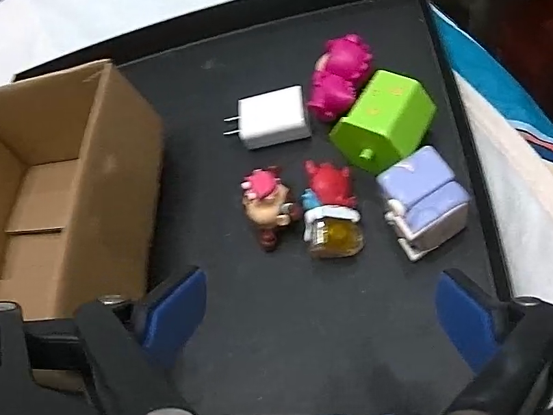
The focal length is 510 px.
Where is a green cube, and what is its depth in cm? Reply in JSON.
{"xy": [384, 120], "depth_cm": 31.1}
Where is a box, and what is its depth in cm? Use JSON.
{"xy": [32, 180], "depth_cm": 40.4}
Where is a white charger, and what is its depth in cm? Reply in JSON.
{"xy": [273, 116], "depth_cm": 37.0}
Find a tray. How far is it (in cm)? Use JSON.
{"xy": [306, 350], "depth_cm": 29.6}
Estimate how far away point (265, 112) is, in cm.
37.4
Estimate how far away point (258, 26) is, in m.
0.454
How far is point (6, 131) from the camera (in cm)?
37.1
